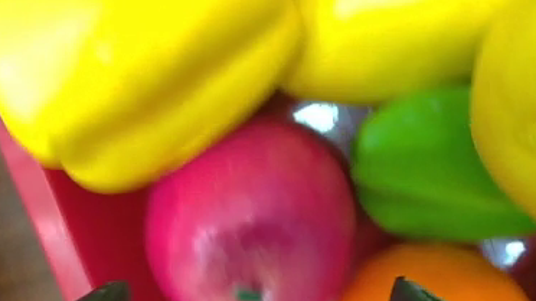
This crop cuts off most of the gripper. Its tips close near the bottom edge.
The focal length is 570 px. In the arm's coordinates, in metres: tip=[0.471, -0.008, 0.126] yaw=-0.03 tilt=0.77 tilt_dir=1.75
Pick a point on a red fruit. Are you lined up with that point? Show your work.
Red fruit: at (249, 226)
Going straight down, the gripper lands at: (278, 268)
Offset right in the picture ≈ -0.009 m
Offset up in the picture ≈ 0.014 m
Picture right, in the arm's axes = (cos(yaw), sin(yaw)) = (cos(-0.03), sin(-0.03)) = (1.000, -0.030)
Picture up, in the arm's axes = (-sin(yaw), cos(yaw)) = (0.030, 1.000)
Move = offset right * picture right + offset up * picture up = -0.009 * (1.000, -0.030) + 0.014 * (0.030, 1.000) = (-0.009, 0.014) m
Target = tip + move = (0.471, -0.008) + (-0.009, 0.014) = (0.462, 0.006) m
Length of the move = sqrt((-0.009)^2 + 0.014^2) = 0.017 m
Lined up (within 0.02 m)? 0.017 < 0.02, so yes
